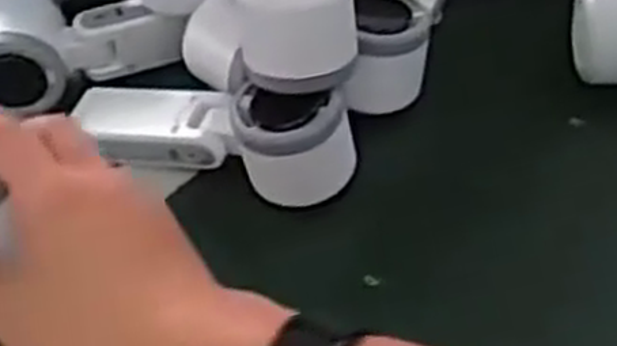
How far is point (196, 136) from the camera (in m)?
0.552
